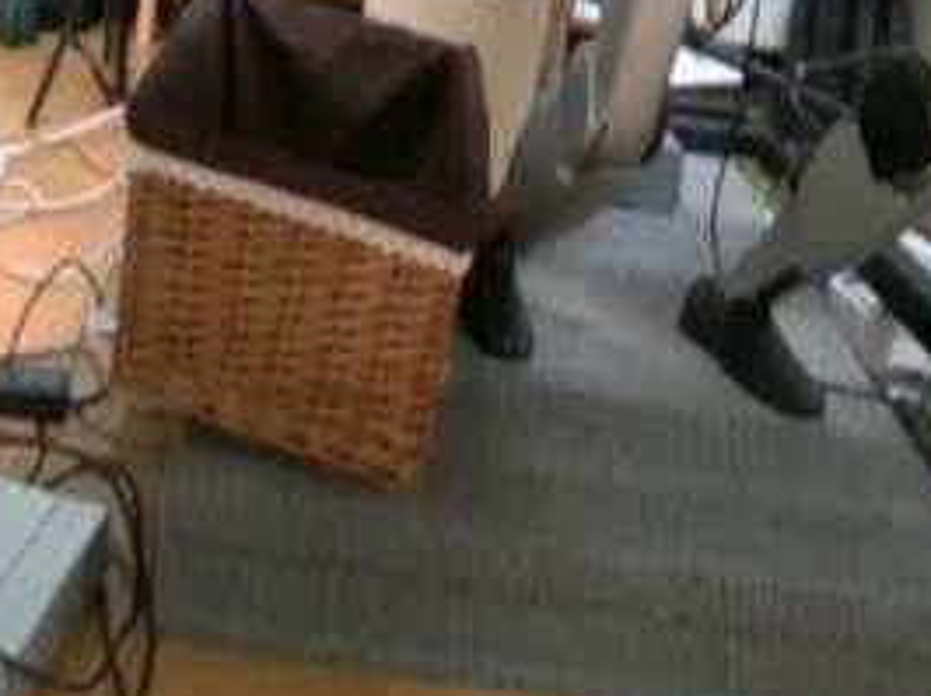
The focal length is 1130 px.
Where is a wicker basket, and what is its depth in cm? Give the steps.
Pixel: (285, 323)
Endpoints: (123, 271), (443, 374)
Apparent size = √((443 − 123)² + (374 − 271)²) = 336 px
True size ≈ 29.1 cm
Distance = focal length × true size ÷ apparent size = 1130 × 29.1 ÷ 336 = 97.9 cm
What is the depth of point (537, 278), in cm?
142.2
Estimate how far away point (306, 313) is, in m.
0.996
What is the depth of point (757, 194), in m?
1.860
